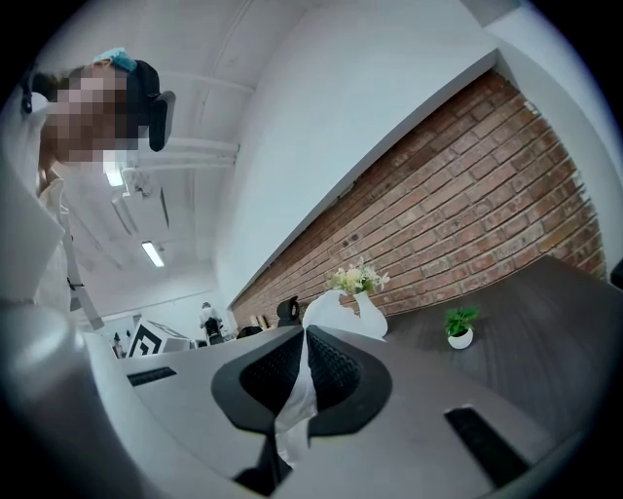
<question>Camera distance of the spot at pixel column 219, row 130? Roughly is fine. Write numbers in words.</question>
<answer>one hundred thirty-three centimetres</answer>
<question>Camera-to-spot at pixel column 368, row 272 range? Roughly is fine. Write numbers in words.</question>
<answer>fifty-six centimetres</answer>
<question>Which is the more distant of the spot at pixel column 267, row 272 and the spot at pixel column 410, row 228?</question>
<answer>the spot at pixel column 267, row 272</answer>
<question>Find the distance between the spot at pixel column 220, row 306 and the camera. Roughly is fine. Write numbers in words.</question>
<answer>three hundred fifty-six centimetres</answer>
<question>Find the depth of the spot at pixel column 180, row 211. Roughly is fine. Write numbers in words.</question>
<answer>two hundred fifteen centimetres</answer>
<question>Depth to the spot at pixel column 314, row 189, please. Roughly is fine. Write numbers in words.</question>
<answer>seventy-two centimetres</answer>
